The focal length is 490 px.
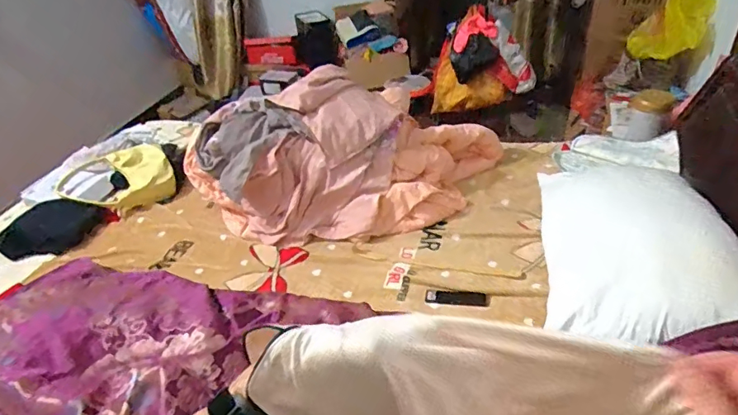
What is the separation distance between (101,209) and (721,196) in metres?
1.863

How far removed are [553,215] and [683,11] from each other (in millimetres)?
1160

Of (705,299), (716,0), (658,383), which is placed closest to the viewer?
(658,383)

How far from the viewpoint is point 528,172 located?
1.564 meters

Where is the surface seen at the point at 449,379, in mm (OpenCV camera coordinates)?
(58, 123, 353)

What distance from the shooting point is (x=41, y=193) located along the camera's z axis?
5.447ft

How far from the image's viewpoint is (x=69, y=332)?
1122 mm

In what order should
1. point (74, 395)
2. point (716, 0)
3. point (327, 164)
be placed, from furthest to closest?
point (716, 0), point (327, 164), point (74, 395)

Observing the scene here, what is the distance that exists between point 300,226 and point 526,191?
684 millimetres

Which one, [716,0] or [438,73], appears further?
[438,73]

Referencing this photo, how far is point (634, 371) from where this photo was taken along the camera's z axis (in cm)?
33.8

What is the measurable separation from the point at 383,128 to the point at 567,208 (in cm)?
54.7

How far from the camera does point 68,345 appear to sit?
110.4cm

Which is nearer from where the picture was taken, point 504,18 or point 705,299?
point 705,299

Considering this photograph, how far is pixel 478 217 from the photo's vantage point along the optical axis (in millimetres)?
1420

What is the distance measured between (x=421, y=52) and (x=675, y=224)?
206.6 cm

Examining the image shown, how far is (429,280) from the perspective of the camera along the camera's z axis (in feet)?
4.200

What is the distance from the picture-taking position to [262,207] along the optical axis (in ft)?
4.773

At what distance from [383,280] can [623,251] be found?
0.574 meters

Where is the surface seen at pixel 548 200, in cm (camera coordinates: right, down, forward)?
(49.7, -1.9, 136.1)

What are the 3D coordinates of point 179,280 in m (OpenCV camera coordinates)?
(-0.487, 0.188, 1.263)

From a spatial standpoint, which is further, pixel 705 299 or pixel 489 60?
pixel 489 60

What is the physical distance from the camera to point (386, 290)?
1.275 m
